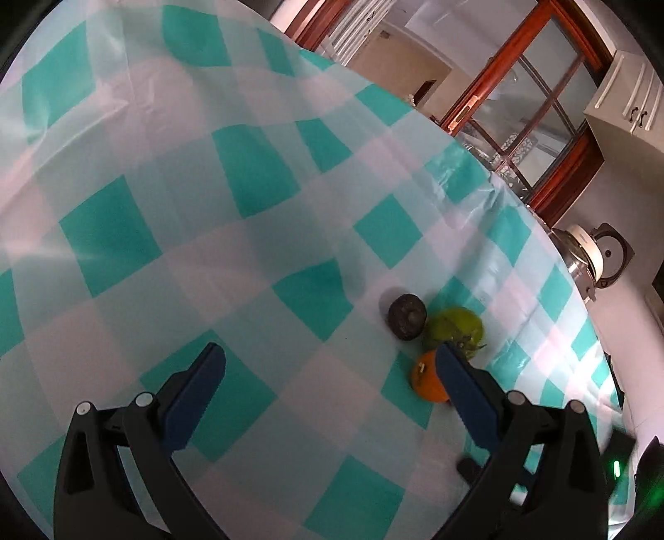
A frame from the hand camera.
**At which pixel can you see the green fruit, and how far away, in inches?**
(456, 329), 7.9in

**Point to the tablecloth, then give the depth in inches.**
(249, 174), 5.6in

